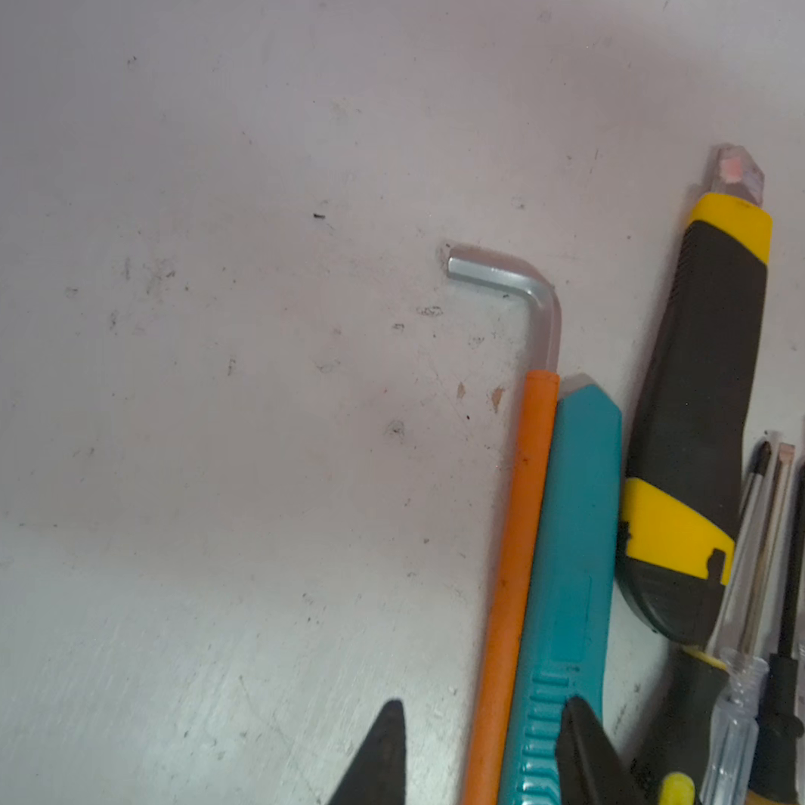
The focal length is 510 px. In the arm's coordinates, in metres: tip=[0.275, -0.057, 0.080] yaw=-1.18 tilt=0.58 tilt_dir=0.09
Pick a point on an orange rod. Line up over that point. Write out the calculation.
Orange rod: pixel (505, 550)
Spot straight below the gripper: (431, 633)
Error right in the image ≈ 0.024 m
Error up in the image ≈ 0.026 m
Image right, in the arm's axes = (cos(yaw), sin(yaw)) = (cos(-1.18), sin(-1.18)) = (0.381, -0.925)
Image up, in the arm's axes = (-sin(yaw), cos(yaw)) = (0.925, 0.381)
Move = error right * image right + error up * image up = 0.024 * (0.381, -0.925) + 0.026 * (0.925, 0.381) = (0.033, -0.012) m
Target = tip + move = (0.275, -0.057) + (0.033, -0.012) = (0.308, -0.069) m
Length of the move = sqrt(0.033^2 + (-0.012)^2) = 0.035 m
Lined up to begin with (within 0.02 m)? 0.035 >= 0.02, so no
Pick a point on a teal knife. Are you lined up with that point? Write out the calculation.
Teal knife: pixel (577, 509)
Spot straight below the gripper: (431, 633)
Error right in the image ≈ 0.047 m
Error up in the image ≈ 0.038 m
Image right, in the arm's axes = (cos(yaw), sin(yaw)) = (cos(-1.18), sin(-1.18)) = (0.381, -0.925)
Image up, in the arm's axes = (-sin(yaw), cos(yaw)) = (0.925, 0.381)
Move = error right * image right + error up * image up = 0.047 * (0.381, -0.925) + 0.038 * (0.925, 0.381) = (0.053, -0.029) m
Target = tip + move = (0.275, -0.057) + (0.053, -0.029) = (0.328, -0.086) m
Length of the move = sqrt(0.053^2 + (-0.029)^2) = 0.060 m
Lined up (within 0.02 m)? 0.060 >= 0.02, so no
